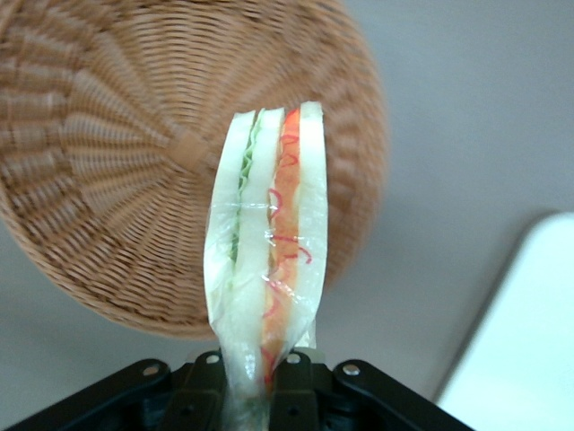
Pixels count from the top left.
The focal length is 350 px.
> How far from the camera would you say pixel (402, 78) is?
27.3 centimetres
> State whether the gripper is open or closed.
The gripper is closed around the item it is holding.
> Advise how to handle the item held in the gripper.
Grip gently to avoid squashing it.
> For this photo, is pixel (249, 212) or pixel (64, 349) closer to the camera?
Pixel (249, 212)
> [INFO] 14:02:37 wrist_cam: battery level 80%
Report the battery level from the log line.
80%
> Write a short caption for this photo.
Gripper holding a wrapped sandwich near a wicker basket
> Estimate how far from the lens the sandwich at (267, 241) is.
13.6 centimetres
